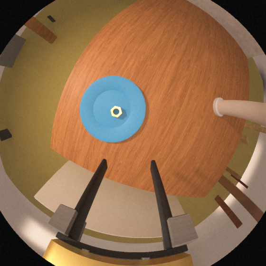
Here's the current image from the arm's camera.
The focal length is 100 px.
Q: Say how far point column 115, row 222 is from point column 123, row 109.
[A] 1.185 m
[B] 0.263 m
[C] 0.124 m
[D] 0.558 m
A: [D] 0.558 m
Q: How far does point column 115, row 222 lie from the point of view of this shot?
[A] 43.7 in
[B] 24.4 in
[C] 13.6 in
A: [C] 13.6 in
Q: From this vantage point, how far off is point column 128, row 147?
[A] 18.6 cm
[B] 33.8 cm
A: [B] 33.8 cm
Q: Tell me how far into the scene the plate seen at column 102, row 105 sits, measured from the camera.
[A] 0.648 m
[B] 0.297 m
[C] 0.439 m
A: [B] 0.297 m
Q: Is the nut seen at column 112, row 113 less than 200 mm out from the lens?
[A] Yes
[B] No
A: [B] No
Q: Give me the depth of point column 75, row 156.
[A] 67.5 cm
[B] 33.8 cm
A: [B] 33.8 cm
